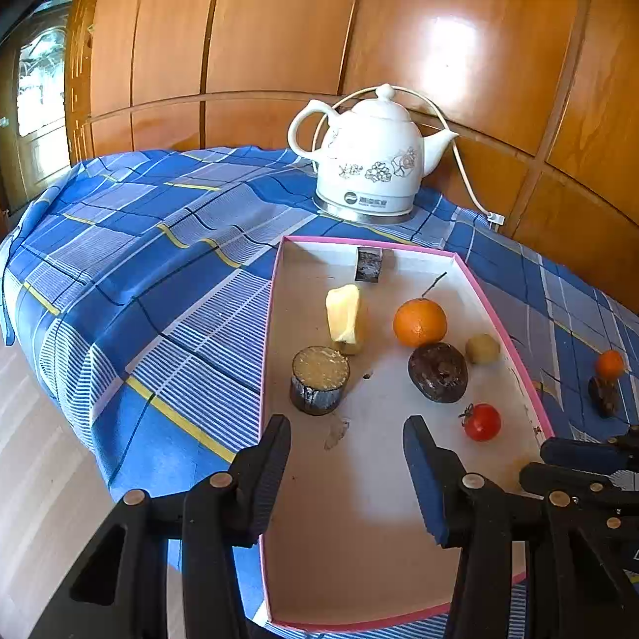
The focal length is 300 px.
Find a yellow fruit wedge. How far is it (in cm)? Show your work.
Position in the image: (343, 303)
Opposite edges: (341, 287), (349, 354)
Size in the image = √((349 - 341)² + (354 - 287)²) = 67 px
Real size ≈ 5.0 cm
Distance from the camera = focal length × real size / size in the image = 300 × 5.0 / 67 = 22.4 cm
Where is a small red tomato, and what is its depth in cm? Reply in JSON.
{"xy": [480, 420], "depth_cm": 17.6}
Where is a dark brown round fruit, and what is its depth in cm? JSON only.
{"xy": [436, 367], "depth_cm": 19.7}
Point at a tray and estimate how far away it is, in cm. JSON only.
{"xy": [349, 555], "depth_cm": 13.1}
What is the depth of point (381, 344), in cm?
23.6
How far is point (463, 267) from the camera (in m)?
0.287
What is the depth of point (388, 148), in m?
0.313
